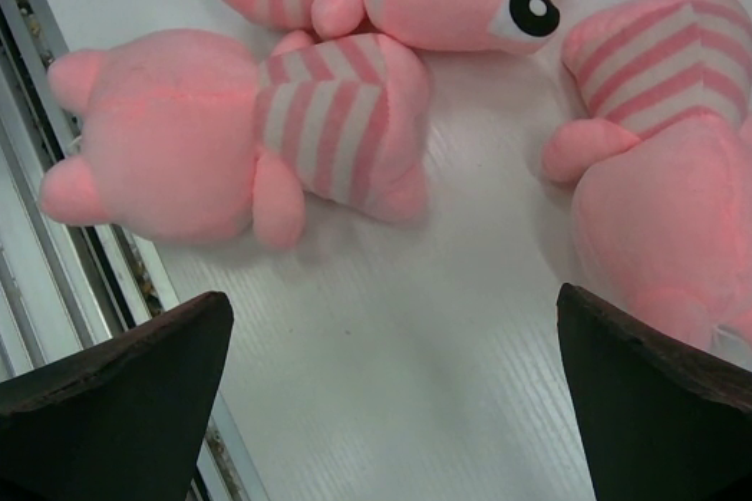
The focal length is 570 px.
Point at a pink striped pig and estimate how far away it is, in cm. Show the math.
Pixel: (205, 141)
Endpoints: (82, 135), (419, 143)
Size in pixels = sqrt((419 - 82)^2 + (143 - 135)^2) = 337 px
Actual size: about 16.1 cm
Depth = focal length * actual size / size in pixels = 570 * 16.1 / 337 = 27.2 cm
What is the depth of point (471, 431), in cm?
30.3
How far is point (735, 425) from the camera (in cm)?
6.7
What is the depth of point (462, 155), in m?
0.334
